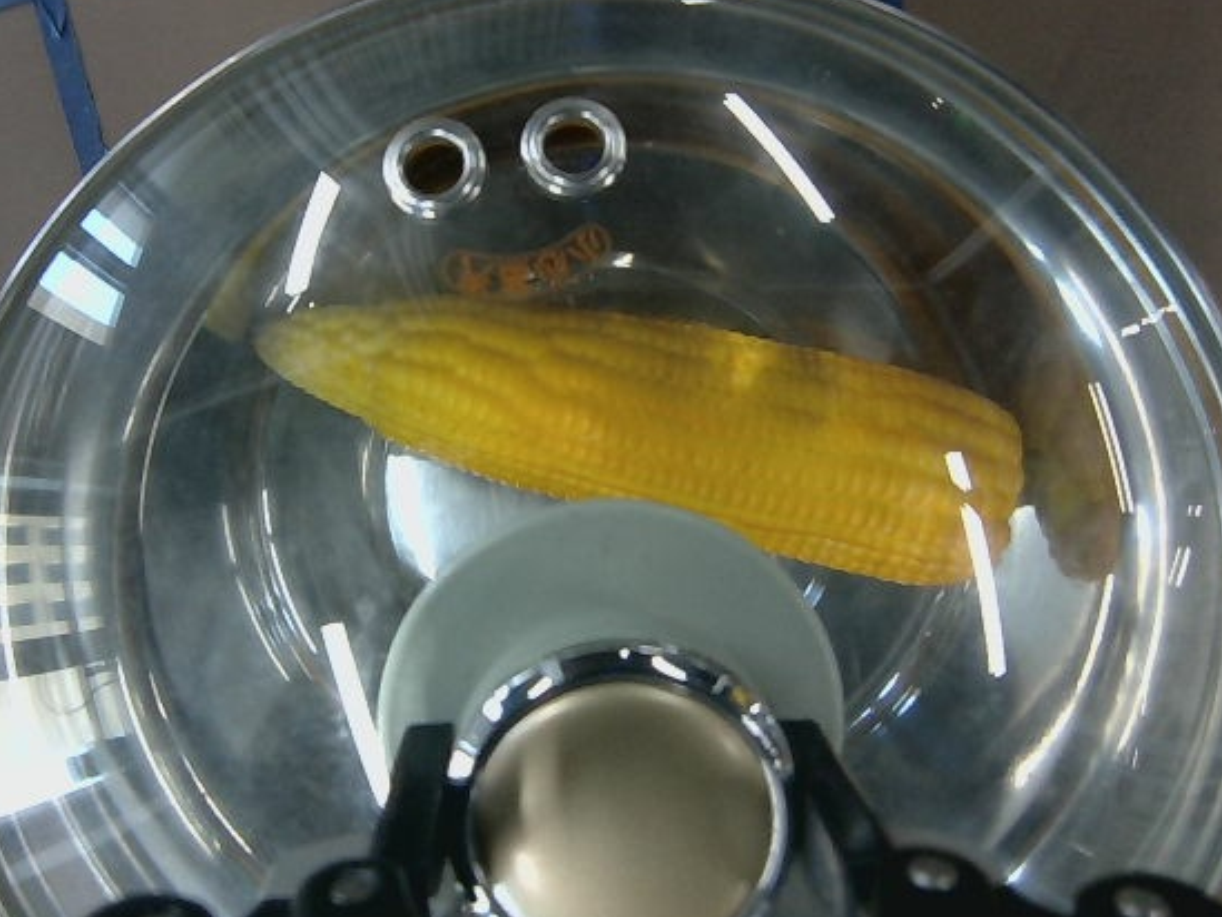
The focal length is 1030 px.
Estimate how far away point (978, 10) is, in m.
0.296
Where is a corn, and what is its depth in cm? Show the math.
Pixel: (846, 464)
Opposite edges: (277, 320), (1015, 505)
Span in pixels = √((1015 − 277)² + (505 − 320)²) = 761 px
Real span ≈ 16.7 cm
Depth = focal length × real span ÷ span in pixels = 1030 × 16.7 ÷ 761 = 22.6 cm
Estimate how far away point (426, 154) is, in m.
0.200
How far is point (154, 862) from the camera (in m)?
0.214
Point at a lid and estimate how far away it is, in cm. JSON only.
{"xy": [515, 241], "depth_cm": 23.0}
